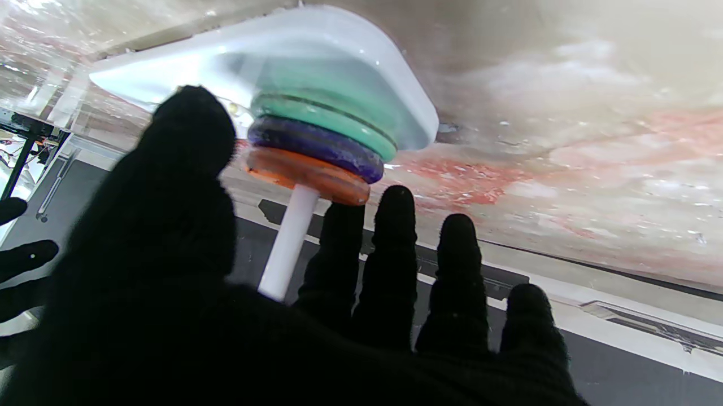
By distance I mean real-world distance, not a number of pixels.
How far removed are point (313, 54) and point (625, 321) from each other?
0.525m

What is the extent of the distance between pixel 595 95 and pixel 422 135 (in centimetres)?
5.8

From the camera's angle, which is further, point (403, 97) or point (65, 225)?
point (65, 225)

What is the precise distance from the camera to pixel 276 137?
0.348 ft

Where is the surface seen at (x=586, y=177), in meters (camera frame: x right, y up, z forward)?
(0.113, 0.011, 0.156)

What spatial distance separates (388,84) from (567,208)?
0.181m

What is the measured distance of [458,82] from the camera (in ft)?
0.347

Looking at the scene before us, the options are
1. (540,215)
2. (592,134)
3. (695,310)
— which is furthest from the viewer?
(695,310)

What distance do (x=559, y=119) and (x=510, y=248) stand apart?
0.451 meters

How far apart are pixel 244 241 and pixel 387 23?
2.374 ft

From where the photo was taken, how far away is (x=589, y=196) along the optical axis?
18.0 cm

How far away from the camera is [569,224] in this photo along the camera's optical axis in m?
0.256

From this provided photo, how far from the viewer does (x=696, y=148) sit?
4.19 inches

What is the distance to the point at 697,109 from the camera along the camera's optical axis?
8.8 centimetres

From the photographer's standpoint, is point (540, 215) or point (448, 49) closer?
point (448, 49)

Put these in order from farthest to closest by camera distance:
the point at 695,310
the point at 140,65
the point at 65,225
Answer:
1. the point at 65,225
2. the point at 695,310
3. the point at 140,65

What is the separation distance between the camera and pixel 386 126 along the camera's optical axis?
120 mm

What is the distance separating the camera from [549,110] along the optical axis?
0.352 feet

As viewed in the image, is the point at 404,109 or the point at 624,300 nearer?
the point at 404,109

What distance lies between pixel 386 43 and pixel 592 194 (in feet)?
0.516

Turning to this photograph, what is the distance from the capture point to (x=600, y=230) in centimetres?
24.8

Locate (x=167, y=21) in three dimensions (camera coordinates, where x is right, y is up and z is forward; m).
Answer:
(-0.075, 0.068, 0.116)

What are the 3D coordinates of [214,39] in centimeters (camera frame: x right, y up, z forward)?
(-5.3, 5.7, 10.9)
